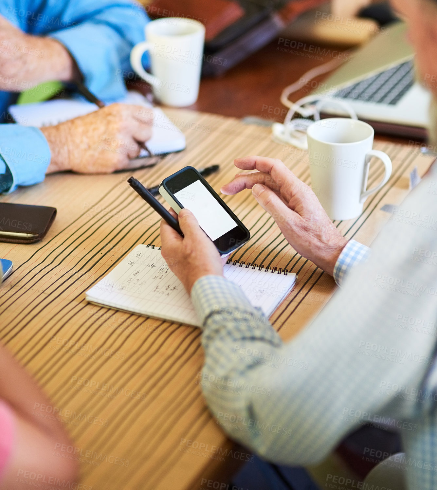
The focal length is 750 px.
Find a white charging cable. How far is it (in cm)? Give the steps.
Location: (305, 110)
Opposite edges: (282, 143), (345, 57)
Size in pixels = √((345 − 282)² + (143 − 57)²) = 107 px
Physical size ≈ 14.8 cm
Depth = focal length × physical size ÷ size in pixels = 750 × 14.8 ÷ 107 = 103.7 cm
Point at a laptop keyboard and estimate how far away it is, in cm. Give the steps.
Location: (382, 86)
Opposite edges: (334, 96), (413, 76)
Size in pixels = √((413 − 334)² + (96 − 76)²) = 81 px
Physical size ≈ 11.9 cm
Depth = focal length × physical size ÷ size in pixels = 750 × 11.9 ÷ 81 = 110.2 cm
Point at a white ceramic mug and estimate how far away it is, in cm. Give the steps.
Location: (343, 164)
Opposite edges: (340, 117), (347, 218)
Size in pixels = √((347 − 340)² + (218 − 117)²) = 101 px
Physical size ≈ 11.5 cm
Depth = focal length × physical size ÷ size in pixels = 750 × 11.5 ÷ 101 = 85.4 cm
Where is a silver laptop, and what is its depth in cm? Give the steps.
Location: (382, 85)
Opposite edges: (358, 50), (418, 136)
Size in pixels = √((418 − 358)² + (136 − 50)²) = 105 px
Physical size ≈ 15.3 cm
Depth = focal length × physical size ÷ size in pixels = 750 × 15.3 ÷ 105 = 109.3 cm
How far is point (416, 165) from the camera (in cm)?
93.6
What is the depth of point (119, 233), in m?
0.845
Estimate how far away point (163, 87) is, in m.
1.095
